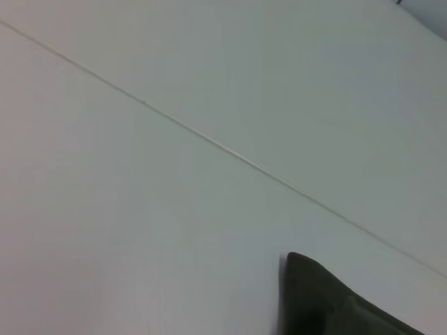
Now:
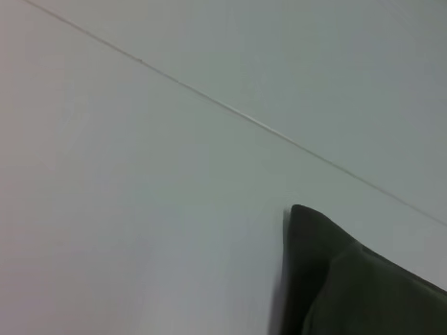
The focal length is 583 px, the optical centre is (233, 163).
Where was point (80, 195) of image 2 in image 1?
[83, 242]
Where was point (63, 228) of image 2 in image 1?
[67, 278]
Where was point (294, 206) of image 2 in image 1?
[290, 254]
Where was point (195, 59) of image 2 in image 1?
[196, 100]
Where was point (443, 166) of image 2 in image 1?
[434, 209]
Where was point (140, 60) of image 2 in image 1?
[143, 101]
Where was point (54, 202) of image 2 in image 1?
[58, 250]
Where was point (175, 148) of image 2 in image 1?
[175, 192]
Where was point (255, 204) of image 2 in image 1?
[253, 250]
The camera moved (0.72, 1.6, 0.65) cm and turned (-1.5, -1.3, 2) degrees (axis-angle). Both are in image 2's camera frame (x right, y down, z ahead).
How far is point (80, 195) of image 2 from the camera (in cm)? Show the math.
Same point in image 1: (83, 242)
Lens distortion: small
Corrected for the turn = (83, 242) rotated by (1.5, 1.3, -2) degrees = (100, 231)
Parallax in y = 231 - 195 = 36 px
Pixels from centre = 231 - 163 = 68 px
Depth = (focal length * move down - pixels from centre * move ahead) / parallax = (583 * 1.6 - 68 * 0.65) / 36 = (932.8 - 44.2) / 36 = 888.6 / 36 = 24.7 cm
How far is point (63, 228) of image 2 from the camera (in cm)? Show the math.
Same point in image 1: (67, 278)
Lens distortion: small
Corrected for the turn = (67, 278) rotated by (1.5, 1.3, -2) degrees = (86, 267)
Parallax in y = 267 - 228 = 39 px
Pixels from centre = 267 - 163 = 104 px
Depth = (focal length * move down - pixels from centre * move ahead) / parallax = (583 * 1.6 - 104 * 0.65) / 39 = (932.8 - 67.6) / 39 = 865.2 / 39 = 22.2 cm
